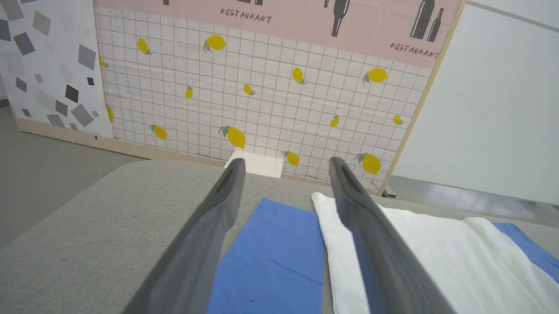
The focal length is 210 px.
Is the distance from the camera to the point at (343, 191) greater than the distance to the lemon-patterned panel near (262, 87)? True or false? false
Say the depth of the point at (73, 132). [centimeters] 102.6 cm
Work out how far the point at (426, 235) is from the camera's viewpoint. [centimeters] 33.4 cm
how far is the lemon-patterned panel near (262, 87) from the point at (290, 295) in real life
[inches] 28.7 in
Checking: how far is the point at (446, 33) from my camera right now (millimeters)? 700 mm
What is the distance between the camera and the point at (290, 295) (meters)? 0.221 m
